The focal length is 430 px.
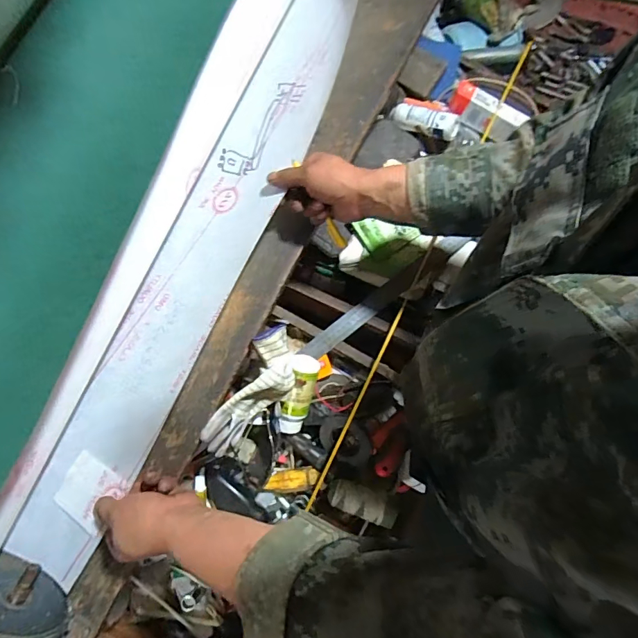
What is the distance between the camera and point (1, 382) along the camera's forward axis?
1.376ft

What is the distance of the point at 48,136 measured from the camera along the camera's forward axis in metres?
0.468

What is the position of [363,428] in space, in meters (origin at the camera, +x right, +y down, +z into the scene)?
(0.069, 0.170, 0.667)

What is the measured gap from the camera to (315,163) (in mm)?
509

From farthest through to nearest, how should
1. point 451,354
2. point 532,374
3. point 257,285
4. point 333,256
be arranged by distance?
point 333,256 → point 257,285 → point 451,354 → point 532,374

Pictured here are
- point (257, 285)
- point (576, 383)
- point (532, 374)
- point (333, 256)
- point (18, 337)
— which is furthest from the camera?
point (333, 256)

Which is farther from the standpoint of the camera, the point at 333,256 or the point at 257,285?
the point at 333,256

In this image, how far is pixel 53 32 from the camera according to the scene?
485 mm

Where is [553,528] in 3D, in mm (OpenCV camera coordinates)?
(103, 92, 188)

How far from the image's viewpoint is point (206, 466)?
64.7 cm

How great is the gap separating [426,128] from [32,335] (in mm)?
652

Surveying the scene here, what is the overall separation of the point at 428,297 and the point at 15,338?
0.573 m

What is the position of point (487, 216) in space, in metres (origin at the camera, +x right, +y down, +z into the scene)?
(0.183, -0.112, 0.464)

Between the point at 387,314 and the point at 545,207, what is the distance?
0.409m

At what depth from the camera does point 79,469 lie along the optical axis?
1.693 ft

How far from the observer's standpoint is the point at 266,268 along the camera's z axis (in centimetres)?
59.0

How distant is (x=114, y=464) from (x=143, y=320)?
18.1 cm

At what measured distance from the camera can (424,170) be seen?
1.561 feet

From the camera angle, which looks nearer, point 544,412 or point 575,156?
point 544,412

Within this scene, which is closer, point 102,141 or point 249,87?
point 102,141

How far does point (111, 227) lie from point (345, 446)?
0.444 meters

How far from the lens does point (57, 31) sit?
48.8cm
